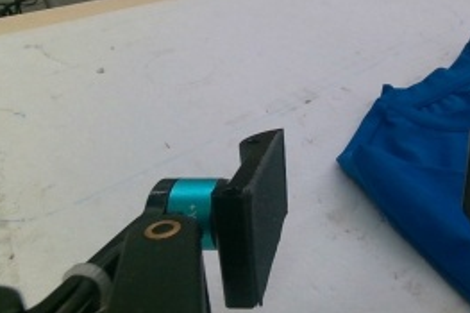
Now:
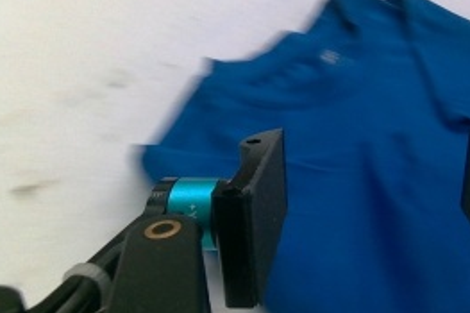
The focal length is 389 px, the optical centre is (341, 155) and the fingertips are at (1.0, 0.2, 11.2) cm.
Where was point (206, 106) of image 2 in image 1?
[384, 122]
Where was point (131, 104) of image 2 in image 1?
[320, 117]
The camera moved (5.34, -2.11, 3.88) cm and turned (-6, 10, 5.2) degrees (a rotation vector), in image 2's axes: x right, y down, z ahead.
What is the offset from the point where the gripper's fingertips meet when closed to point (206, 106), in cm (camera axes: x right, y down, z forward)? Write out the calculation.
In image 1: (384, 122)
Lens distortion: small
With the camera's turn undone = (384, 122) rotated by (6, -10, -5.2) degrees = (311, 80)
Disparity in x = 311 - 206 = 105 px
Pixels from centre = 311 - 341 = -30 px
Depth = (focal length * move right - pixels from centre * move ahead) / disparity = (389 * 5.34 - (-30) * 3.88) / 105 = (2077.26 - (-116.4)) / 105 = 2193.66 / 105 = 20.9 cm
Right of the camera = (x - centre x) * depth / focal length = (206 - 341) * 20.9 / 389 = -7.3 cm
Down from the camera = (y - centre y) * depth / focal length = (106 - 155) * 20.9 / 389 = -2.6 cm
From the fingertips = (right, down, depth) - fingertips = (-7.3, -2.6, 20.9) - (1.0, 0.2, 11.2) = (-8.3, -2.8, 9.7) cm
Between the fingers? no
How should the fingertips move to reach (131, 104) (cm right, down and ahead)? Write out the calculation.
In image 1: (320, 117)
Lens distortion: small
With the camera's turn undone = (320, 117) rotated by (6, -10, -5.2) degrees = (244, 79)
Disparity in x = 244 - 131 = 113 px
Pixels from centre = 244 - 341 = -97 px
Depth = (focal length * move right - pixels from centre * move ahead) / disparity = (389 * 5.34 - (-97) * 3.88) / 113 = (2077.26 - (-376.36)) / 113 = 2453.62 / 113 = 21.7 cm
Right of the camera = (x - centre x) * depth / focal length = (131 - 341) * 21.7 / 389 = -11.7 cm
Down from the camera = (y - centre y) * depth / focal length = (104 - 155) * 21.7 / 389 = -2.8 cm
From the fingertips = (right, down, depth) - fingertips = (-11.7, -2.8, 21.7) - (1.0, 0.2, 11.2) = (-12.7, -3.0, 10.5) cm
Between the fingers? no
